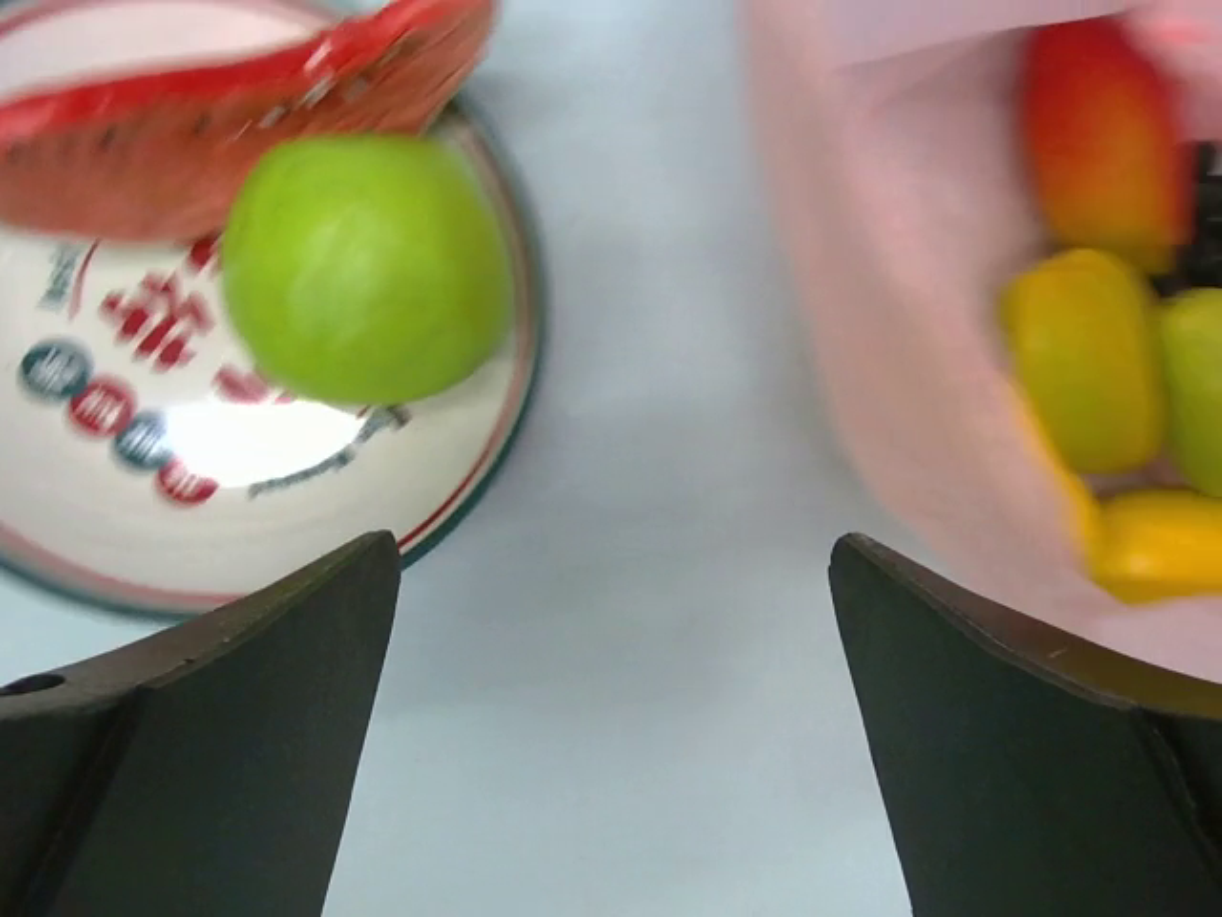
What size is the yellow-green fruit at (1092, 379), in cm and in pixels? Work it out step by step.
True span ≈ 8.8 cm
Endpoints: (1067, 253), (1111, 472)
Apparent span = sqrt((1111 - 1067)^2 + (472 - 253)^2) = 223 px
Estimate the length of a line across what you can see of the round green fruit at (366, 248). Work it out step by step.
True span ≈ 7.2 cm
Endpoints: (366, 136), (366, 404)
Apparent span = 404 - 136 = 268 px
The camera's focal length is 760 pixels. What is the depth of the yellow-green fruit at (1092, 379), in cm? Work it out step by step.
Depth = focal length * true span / apparent span = 760 * 8.8 / 223 = 30.0 cm
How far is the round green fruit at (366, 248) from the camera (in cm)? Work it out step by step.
Depth = focal length * true span / apparent span = 760 * 7.2 / 268 = 20.4 cm
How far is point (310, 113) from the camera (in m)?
0.209
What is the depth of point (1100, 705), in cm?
6.8
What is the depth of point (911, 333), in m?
0.312
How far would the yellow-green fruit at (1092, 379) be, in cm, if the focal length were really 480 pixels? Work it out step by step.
Depth = focal length * true span / apparent span = 480 * 8.8 / 223 = 18.9 cm
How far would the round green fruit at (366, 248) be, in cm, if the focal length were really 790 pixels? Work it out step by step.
Depth = focal length * true span / apparent span = 790 * 7.2 / 268 = 21.2 cm
